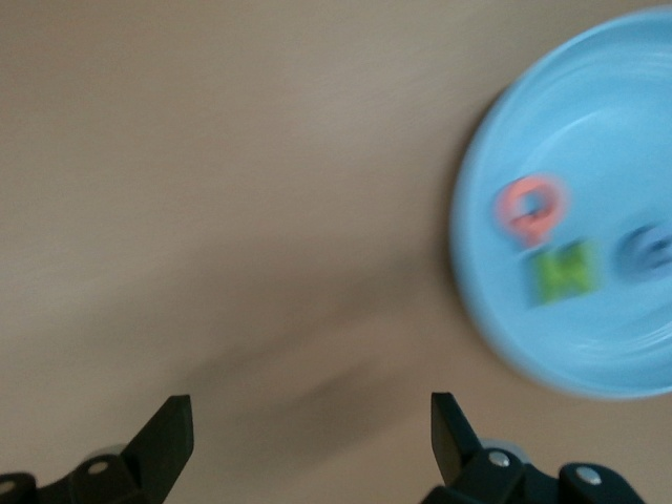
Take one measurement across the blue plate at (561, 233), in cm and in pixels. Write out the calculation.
Physical size ≈ 17.8 cm
Opposite edges: (561, 46), (561, 389)
Size in pixels = 389 - 46 = 343 px
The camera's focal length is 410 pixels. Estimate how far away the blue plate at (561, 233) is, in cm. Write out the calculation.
Depth = focal length * physical size / size in pixels = 410 * 17.8 / 343 = 21.3 cm
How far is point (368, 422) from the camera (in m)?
0.24
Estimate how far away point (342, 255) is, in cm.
22.9
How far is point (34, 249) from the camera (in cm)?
22.2
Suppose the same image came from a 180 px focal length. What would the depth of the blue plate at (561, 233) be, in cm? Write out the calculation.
Depth = focal length * physical size / size in pixels = 180 * 17.8 / 343 = 9.3 cm
